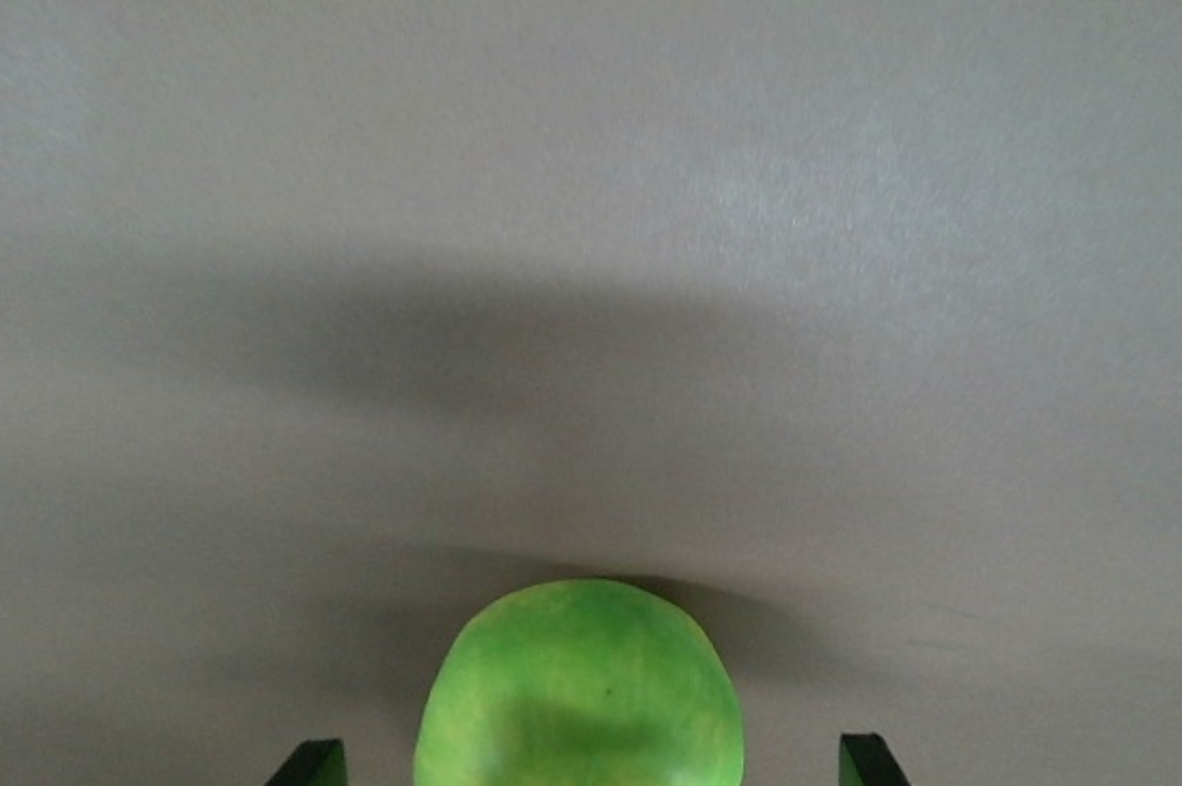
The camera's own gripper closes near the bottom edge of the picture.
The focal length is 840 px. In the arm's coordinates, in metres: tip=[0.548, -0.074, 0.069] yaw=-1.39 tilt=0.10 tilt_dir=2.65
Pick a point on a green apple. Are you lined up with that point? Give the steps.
Green apple: at (580, 756)
Where the gripper would land: (596, 741)
Gap right in the image ≈ -0.003 m
Gap up in the image ≈ -0.003 m
Image right, in the arm's axes = (cos(yaw), sin(yaw)) = (cos(-1.39), sin(-1.39)) = (0.180, -0.984)
Image up, in the arm's axes = (-sin(yaw), cos(yaw)) = (0.984, 0.180)
Move = gap right × image right + gap up × image up = -0.003 × (0.180, -0.984) + (-0.003) × (0.984, 0.180) = (-0.003, 0.002) m
Target = tip + move = (0.548, -0.074) + (-0.003, 0.002) = (0.545, -0.072) m
Length of the move = √((-0.003)² + 0.002²) = 0.004 m
Lined up (within 0.02 m)? 0.004 < 0.02, so yes
